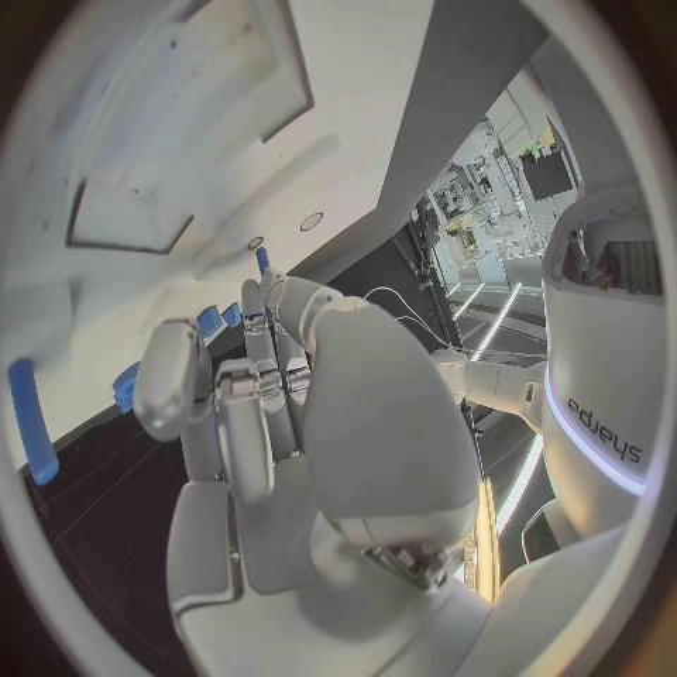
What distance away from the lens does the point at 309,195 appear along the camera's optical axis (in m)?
0.114

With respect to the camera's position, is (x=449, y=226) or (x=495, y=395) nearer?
(x=495, y=395)

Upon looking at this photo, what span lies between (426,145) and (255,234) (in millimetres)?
177

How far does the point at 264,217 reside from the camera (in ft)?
0.338

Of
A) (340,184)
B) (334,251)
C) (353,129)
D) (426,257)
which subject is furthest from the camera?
(426,257)

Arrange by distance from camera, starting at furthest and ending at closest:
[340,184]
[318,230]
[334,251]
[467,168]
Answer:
[467,168] → [334,251] → [318,230] → [340,184]

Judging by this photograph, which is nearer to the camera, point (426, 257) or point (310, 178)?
point (310, 178)

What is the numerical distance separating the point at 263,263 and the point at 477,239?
354.2cm

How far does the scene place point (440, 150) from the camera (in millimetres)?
162

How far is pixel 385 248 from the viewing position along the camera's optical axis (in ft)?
2.148

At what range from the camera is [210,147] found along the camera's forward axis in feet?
0.113

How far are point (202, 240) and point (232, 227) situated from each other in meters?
0.018

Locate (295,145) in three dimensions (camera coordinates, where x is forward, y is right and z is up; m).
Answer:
(0.068, -0.016, 0.069)

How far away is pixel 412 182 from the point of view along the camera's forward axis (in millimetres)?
219

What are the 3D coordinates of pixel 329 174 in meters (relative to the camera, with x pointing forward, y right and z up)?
(0.107, -0.002, 0.085)

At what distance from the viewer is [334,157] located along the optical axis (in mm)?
94

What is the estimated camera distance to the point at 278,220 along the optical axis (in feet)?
0.384

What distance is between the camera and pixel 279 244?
0.499 feet

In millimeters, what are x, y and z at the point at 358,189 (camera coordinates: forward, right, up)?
(153, 25, 109)

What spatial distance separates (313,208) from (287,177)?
5.2cm

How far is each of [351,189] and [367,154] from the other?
0.038 meters

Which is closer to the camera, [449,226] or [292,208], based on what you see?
[292,208]
